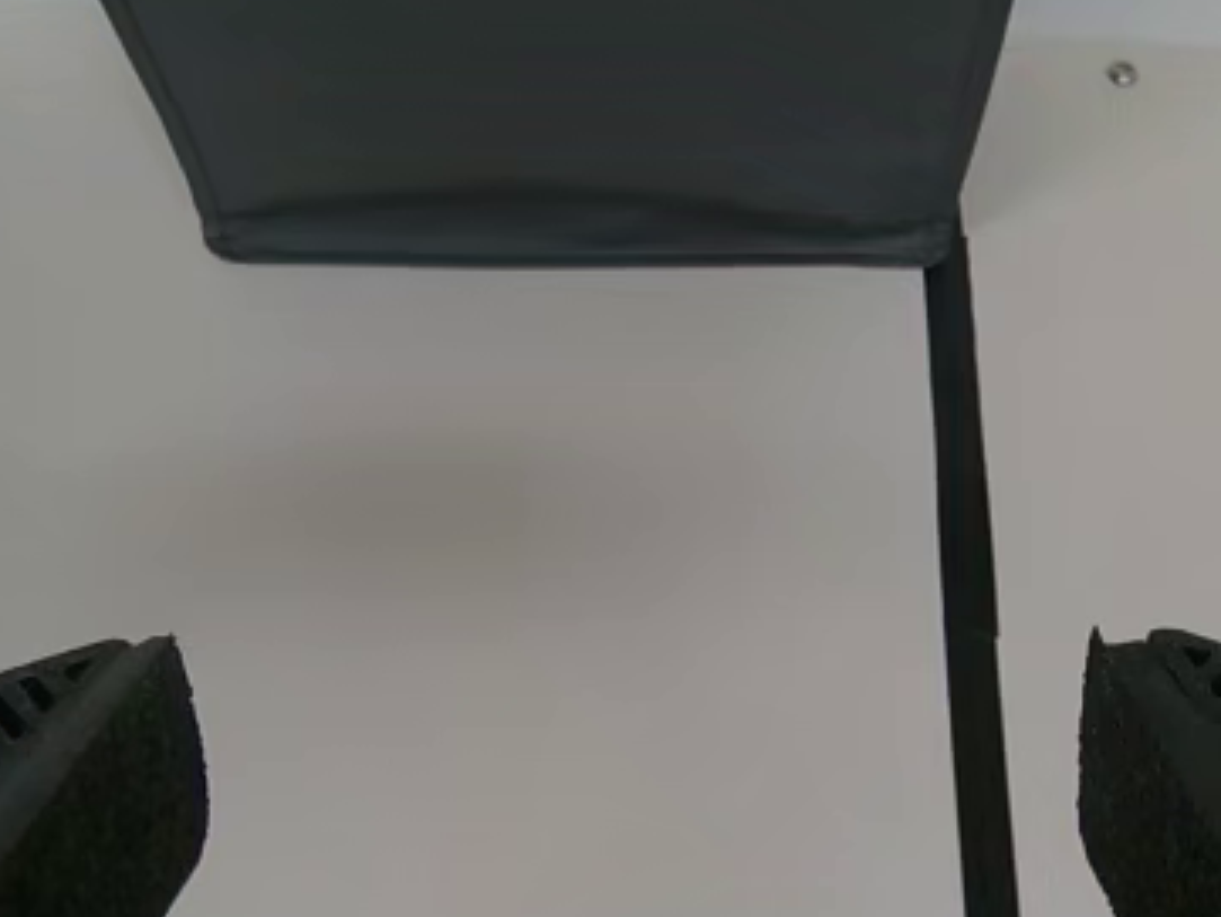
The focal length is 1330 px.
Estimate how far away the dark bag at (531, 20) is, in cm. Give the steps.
Real span ≈ 28.9 cm
Edge pixels: (113, 20), (1002, 20)
Span in the image = 1002 − 113 = 889 px
Depth = focal length × real span / span in the image = 1330 × 28.9 / 889 = 43.2 cm
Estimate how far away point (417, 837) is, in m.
0.43
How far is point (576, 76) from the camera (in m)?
0.44
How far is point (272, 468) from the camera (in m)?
0.49
